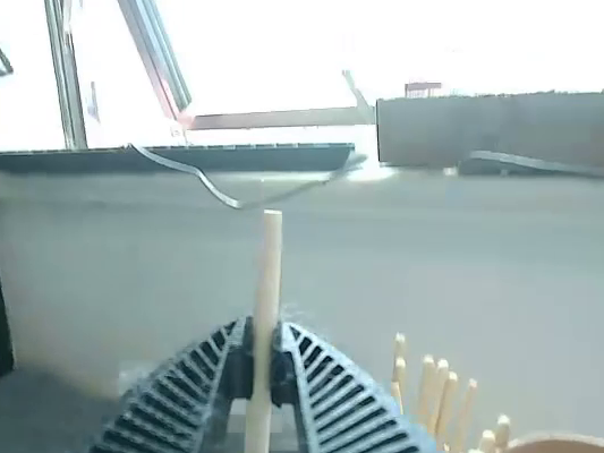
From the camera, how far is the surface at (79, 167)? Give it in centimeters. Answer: 52.9 centimeters
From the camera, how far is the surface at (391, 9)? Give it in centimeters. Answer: 73.0 centimeters
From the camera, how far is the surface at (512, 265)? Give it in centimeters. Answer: 38.8 centimeters
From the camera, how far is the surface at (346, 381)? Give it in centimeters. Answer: 10.6 centimeters
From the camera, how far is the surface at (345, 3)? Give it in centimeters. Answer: 74.5 centimeters
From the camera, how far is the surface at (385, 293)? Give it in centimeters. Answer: 44.1 centimeters
